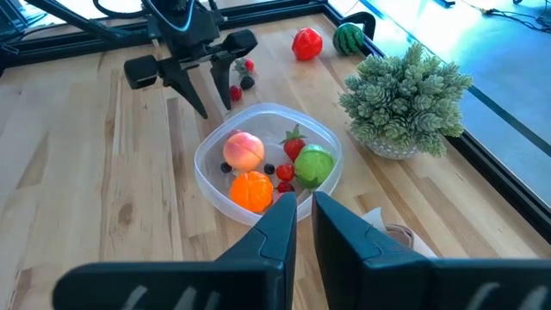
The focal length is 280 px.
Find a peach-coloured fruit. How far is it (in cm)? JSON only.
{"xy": [244, 150], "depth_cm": 39.0}
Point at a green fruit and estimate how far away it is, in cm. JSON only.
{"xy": [314, 164], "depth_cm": 37.2}
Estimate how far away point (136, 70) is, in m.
0.358
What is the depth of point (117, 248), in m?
0.342
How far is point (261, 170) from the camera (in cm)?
42.0
